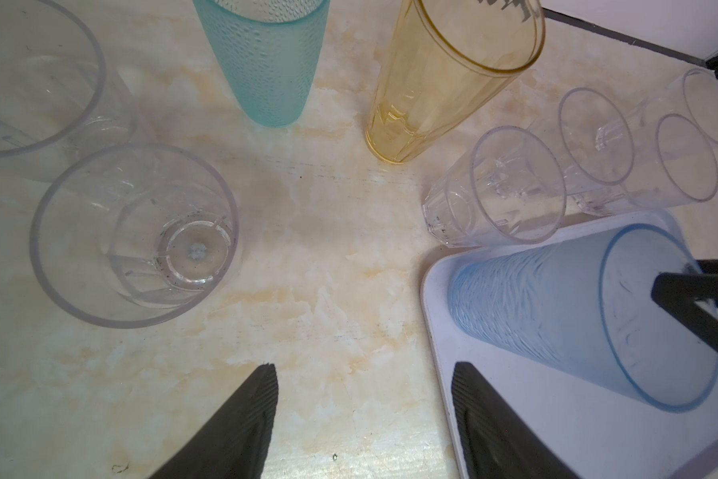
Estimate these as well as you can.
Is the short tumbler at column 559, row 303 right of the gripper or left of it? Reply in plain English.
Relative to the end effector, the short tumbler at column 559, row 303 falls on the right.
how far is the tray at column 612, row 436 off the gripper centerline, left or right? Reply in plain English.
The left/right gap between the gripper fingers and the tray measures 0.256 m right.
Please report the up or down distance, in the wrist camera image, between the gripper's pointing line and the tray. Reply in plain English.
Looking through the wrist camera, the vertical separation between the gripper's forward line and the tray is 0.214 m down.
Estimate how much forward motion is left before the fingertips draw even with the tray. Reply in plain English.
For the fingertips to be even with the tray, the arm must advance 0.090 m.
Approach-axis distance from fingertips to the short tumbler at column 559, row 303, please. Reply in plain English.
Measured along the approach axis, the fingertips are short of the short tumbler at column 559, row 303 by 0.043 m.
